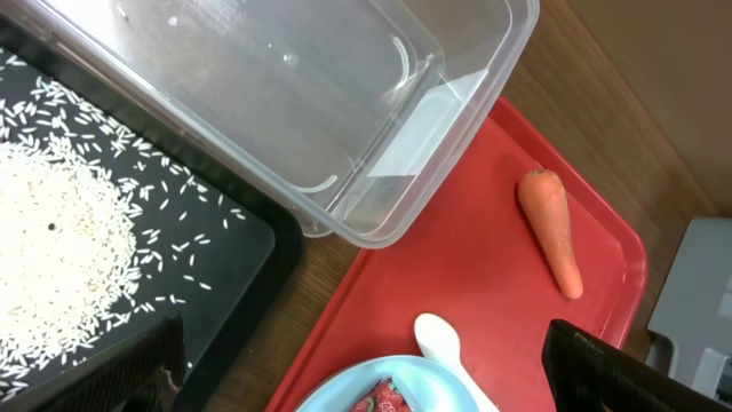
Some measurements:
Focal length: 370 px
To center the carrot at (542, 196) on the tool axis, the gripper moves 5.8 inches to the right and 2.2 inches down.
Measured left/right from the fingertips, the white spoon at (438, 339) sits 2.3 inches to the right.
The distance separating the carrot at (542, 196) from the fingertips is 10.4 inches.
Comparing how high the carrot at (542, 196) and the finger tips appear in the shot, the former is higher.
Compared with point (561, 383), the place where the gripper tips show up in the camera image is higher.
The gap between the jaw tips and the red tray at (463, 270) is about 9.3 inches.
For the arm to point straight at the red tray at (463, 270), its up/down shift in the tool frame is 4.5 inches down.
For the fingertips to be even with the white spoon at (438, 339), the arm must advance 5.9 inches.
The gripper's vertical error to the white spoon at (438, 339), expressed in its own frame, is 6.0 inches down.
